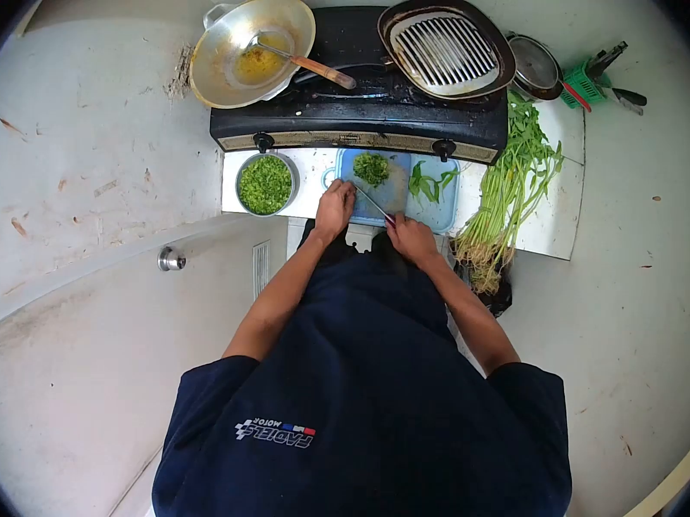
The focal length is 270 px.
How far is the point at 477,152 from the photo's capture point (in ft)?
1.705

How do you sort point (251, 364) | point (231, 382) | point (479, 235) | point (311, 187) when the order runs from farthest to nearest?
point (311, 187)
point (479, 235)
point (251, 364)
point (231, 382)

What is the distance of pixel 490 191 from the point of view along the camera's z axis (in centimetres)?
58.6

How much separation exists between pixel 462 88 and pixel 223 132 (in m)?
0.560

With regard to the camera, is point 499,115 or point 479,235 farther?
point 479,235

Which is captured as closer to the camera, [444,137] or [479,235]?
[444,137]

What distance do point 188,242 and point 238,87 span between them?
486mm

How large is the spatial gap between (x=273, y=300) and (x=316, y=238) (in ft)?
0.581

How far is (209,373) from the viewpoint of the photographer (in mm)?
281

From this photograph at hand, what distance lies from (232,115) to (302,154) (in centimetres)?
21.7

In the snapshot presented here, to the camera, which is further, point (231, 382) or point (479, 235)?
point (479, 235)

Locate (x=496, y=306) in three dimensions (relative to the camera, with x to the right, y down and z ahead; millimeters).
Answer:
(659, 202, 1009)

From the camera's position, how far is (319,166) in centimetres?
66.8

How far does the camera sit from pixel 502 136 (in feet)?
1.547

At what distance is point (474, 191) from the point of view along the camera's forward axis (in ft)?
2.045

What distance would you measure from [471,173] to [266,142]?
521 mm

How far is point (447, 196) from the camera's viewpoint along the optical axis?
0.628 metres

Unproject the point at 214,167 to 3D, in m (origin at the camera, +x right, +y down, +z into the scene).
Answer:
(-0.372, -0.263, 0.662)

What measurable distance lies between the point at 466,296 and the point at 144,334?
33.40 inches

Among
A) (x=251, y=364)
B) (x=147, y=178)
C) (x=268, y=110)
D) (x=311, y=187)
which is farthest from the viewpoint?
(x=311, y=187)

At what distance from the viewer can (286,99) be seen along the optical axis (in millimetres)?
506

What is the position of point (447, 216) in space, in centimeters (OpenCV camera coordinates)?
(26.2, -10.8, 64.1)

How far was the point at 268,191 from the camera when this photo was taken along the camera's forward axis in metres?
0.637
